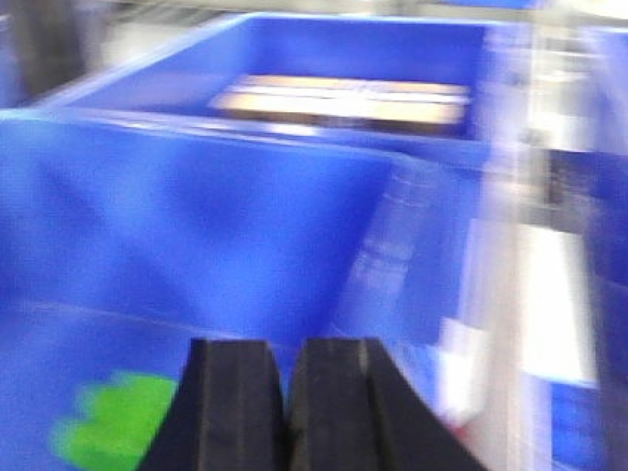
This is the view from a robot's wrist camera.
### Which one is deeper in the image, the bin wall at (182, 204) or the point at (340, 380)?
the bin wall at (182, 204)

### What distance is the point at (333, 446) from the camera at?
3.6 inches

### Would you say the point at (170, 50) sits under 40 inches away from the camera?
yes

